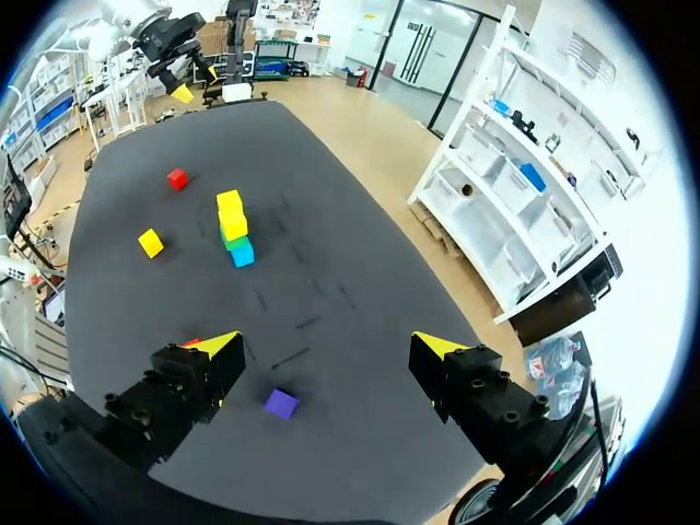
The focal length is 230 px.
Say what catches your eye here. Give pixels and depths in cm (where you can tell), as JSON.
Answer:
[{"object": "red cube", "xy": [191, 342]}, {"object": "purple cube", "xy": [281, 404], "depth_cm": 21.6}]

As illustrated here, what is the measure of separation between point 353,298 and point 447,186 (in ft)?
4.354

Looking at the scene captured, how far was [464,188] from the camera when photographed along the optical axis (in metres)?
1.202

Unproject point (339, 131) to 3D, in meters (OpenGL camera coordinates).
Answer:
(0.034, 1.221, -2.053)

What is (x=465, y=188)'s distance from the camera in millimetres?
1200

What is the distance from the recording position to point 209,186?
404 millimetres

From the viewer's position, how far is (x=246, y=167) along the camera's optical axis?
1.500 ft

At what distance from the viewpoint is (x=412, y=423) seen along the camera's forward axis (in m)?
0.254

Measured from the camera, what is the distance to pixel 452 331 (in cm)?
35.1

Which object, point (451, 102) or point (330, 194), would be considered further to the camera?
point (451, 102)

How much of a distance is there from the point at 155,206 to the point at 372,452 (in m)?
0.555

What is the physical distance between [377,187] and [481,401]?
1.763m

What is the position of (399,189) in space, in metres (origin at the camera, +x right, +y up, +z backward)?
(0.510, 0.527, -1.757)

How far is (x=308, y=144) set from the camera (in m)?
0.556

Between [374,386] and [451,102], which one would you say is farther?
[451,102]

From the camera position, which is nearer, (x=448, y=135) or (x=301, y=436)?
(x=301, y=436)

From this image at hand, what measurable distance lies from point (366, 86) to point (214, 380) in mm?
4468

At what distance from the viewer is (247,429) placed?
210 millimetres
